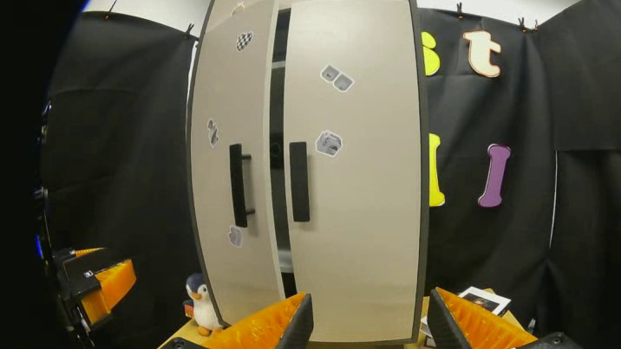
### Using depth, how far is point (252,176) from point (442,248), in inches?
35.9 inches

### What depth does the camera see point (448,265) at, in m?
0.973 metres

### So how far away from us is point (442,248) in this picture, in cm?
97.5 centimetres

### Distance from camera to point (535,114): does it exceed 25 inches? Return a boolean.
True

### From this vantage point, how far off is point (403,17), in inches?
16.6 inches

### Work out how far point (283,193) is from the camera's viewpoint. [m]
0.485 metres

